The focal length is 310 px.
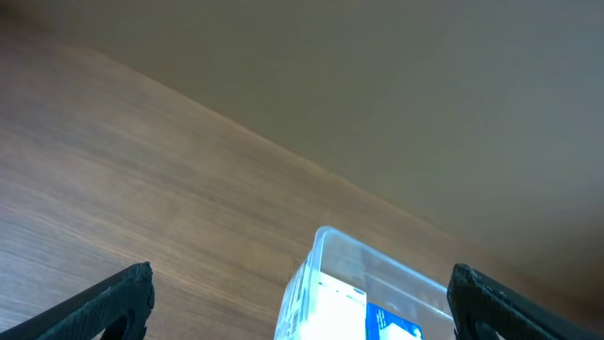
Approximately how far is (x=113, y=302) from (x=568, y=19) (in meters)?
0.680

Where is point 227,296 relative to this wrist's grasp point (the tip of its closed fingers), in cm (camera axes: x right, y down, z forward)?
(-7.9, 9.9, 22.8)

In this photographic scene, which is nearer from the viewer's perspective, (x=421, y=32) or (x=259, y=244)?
(x=259, y=244)

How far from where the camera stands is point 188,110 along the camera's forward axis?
56.9cm

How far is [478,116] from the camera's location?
0.582m

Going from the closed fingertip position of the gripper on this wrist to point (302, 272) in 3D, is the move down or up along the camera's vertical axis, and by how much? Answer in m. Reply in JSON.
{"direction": "down", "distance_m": 0.072}

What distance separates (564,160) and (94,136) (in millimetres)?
836

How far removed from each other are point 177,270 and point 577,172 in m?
0.771

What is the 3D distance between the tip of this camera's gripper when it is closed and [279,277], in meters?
0.300

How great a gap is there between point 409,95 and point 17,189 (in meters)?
0.572

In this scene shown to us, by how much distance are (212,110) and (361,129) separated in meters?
0.301

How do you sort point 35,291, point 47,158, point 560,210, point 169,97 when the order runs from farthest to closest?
point 560,210 → point 169,97 → point 47,158 → point 35,291

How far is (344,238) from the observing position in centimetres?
33.6

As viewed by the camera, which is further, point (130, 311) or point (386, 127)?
point (386, 127)

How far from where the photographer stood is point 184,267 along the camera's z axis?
32.3cm

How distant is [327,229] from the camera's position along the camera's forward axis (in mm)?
330

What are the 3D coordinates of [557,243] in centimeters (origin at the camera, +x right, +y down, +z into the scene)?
(61.3, 17.5, 73.1)

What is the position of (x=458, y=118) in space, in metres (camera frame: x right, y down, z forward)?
(0.298, -0.101, 0.586)

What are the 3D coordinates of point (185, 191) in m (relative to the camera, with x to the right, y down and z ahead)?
(-0.157, 0.027, 0.408)

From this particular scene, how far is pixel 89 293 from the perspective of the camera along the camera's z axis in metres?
0.072

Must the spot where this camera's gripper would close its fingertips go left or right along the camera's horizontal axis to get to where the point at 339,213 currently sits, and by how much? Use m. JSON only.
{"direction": "right", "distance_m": 0.066}

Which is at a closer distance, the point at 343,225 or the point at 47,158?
the point at 47,158

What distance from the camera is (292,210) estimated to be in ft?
1.623

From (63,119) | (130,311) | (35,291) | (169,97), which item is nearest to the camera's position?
(130,311)

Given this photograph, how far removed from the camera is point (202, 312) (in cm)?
29.7

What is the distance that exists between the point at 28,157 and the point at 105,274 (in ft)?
0.553

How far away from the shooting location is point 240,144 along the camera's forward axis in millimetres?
567
